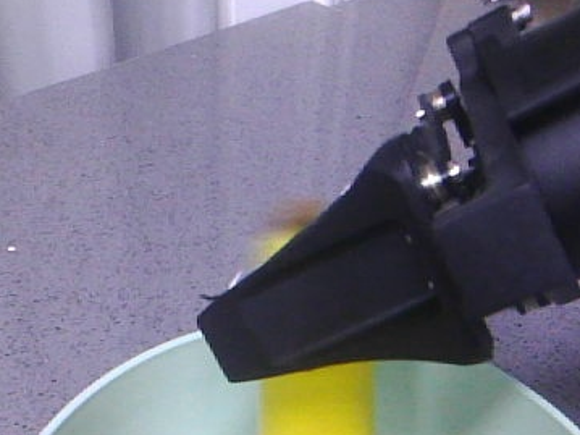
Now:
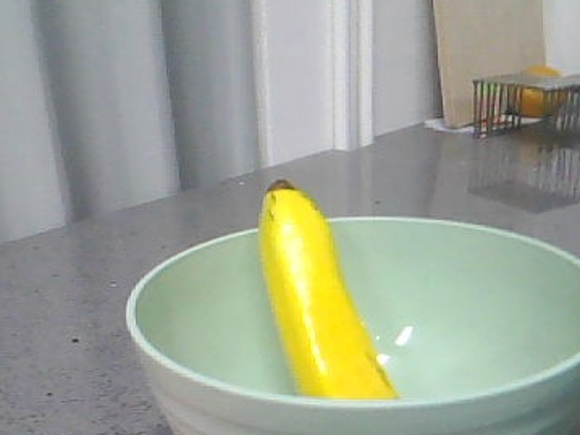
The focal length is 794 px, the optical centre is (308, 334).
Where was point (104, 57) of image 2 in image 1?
out of view
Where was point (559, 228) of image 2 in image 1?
hidden
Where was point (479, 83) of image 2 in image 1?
out of view
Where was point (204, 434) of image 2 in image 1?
out of view
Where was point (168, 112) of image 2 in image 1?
out of view
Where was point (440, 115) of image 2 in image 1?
out of view
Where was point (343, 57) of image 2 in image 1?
out of view
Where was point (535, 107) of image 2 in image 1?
out of view
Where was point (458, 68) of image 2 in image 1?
out of view
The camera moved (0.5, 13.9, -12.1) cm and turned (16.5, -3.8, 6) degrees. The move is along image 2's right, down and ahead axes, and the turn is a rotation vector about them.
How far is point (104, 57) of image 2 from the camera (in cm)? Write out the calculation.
Same point in image 1: out of view, so can't triangulate
Estimated depth ≈ 76.3 cm
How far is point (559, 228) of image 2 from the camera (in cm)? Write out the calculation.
Same point in image 1: hidden, so can't triangulate
Estimated depth ≈ 72.3 cm
